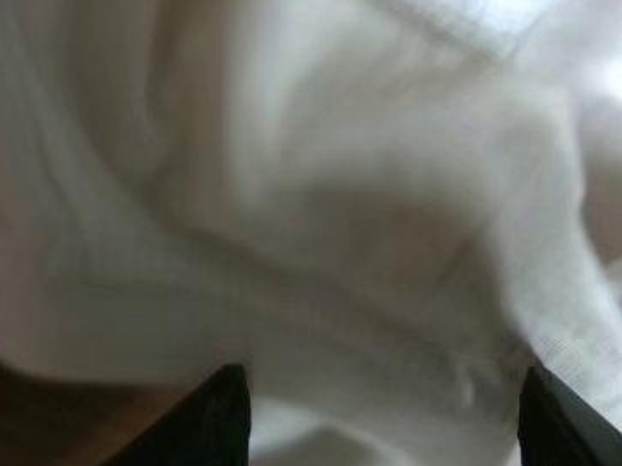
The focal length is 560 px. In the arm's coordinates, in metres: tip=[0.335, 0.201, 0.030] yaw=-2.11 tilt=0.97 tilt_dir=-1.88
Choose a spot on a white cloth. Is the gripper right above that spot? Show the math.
White cloth: pixel (343, 172)
Where the gripper would land: (372, 405)
Error right in the picture: about -0.001 m
Error up in the picture: about 0.040 m
Picture right, in the arm's axes = (cos(yaw), sin(yaw)) = (cos(-2.11), sin(-2.11)) = (-0.513, -0.858)
Picture up, in the arm's axes = (-sin(yaw), cos(yaw)) = (0.858, -0.513)
Move = error right * picture right + error up * picture up = -0.001 * (-0.513, -0.858) + 0.040 * (0.858, -0.513) = (0.035, -0.020) m
Target = tip + move = (0.335, 0.201) + (0.035, -0.020) = (0.370, 0.181) m
Length of the move = sqrt(0.035^2 + (-0.020)^2) = 0.040 m
Lined up (within 0.02 m)? 0.040 >= 0.02, so no
